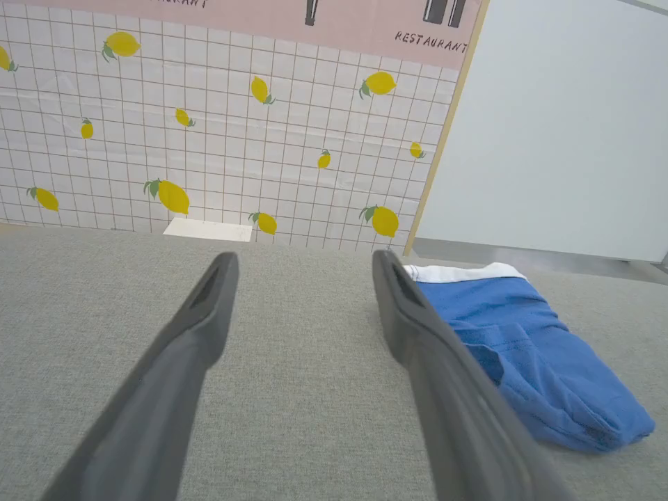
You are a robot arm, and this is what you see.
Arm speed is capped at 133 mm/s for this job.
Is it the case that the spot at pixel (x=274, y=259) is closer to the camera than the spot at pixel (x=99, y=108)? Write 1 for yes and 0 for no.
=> 1
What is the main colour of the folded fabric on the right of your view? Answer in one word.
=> Blue
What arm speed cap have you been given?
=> My arm speed is capped at 133 mm/s.
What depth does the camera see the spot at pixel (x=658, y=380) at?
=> About 33.7 cm.
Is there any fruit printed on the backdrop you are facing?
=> Yes, there is.
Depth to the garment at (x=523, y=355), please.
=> About 26.2 cm.
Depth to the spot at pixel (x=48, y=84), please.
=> About 67.5 cm.
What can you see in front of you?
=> A folded piece of fabric lies on a flat textured surface beyond my two gripper fingers, with a decorated backdrop and a plain panel behind it.
